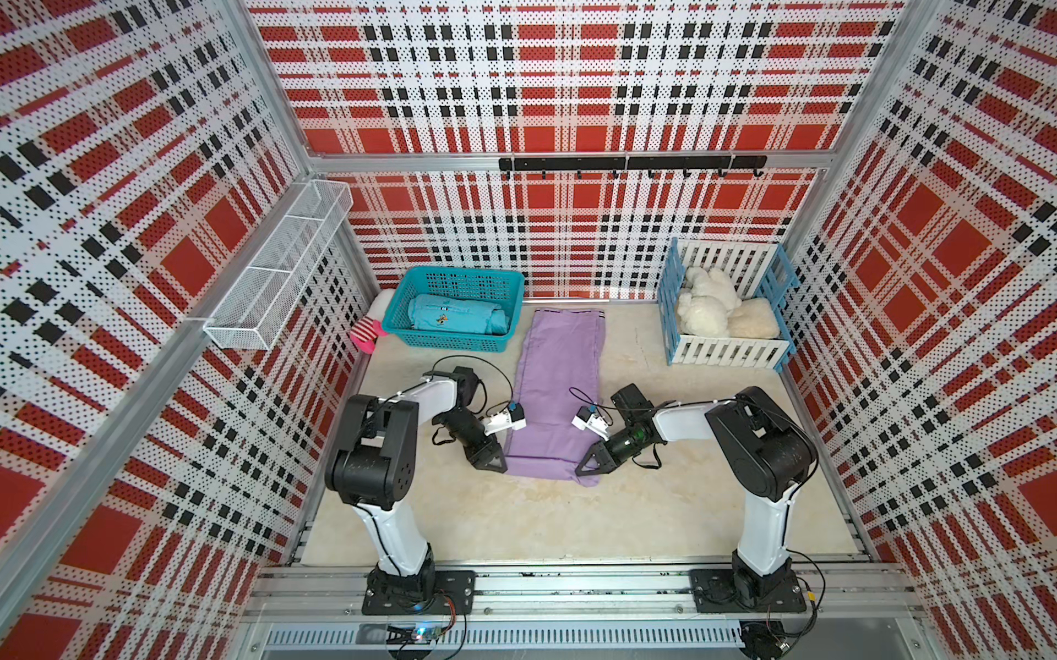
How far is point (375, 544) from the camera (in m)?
0.59
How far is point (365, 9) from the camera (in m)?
0.72
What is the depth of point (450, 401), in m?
0.71
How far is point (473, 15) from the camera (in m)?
0.72
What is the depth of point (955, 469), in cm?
67.2
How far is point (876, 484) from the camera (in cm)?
83.9
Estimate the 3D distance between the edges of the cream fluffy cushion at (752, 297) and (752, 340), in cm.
13.8
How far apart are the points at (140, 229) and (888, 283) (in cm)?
126.3
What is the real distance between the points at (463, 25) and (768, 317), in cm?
97.0
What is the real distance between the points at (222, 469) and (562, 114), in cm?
93.0
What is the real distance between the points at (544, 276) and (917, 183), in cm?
86.0
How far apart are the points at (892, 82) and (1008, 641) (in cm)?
96.7
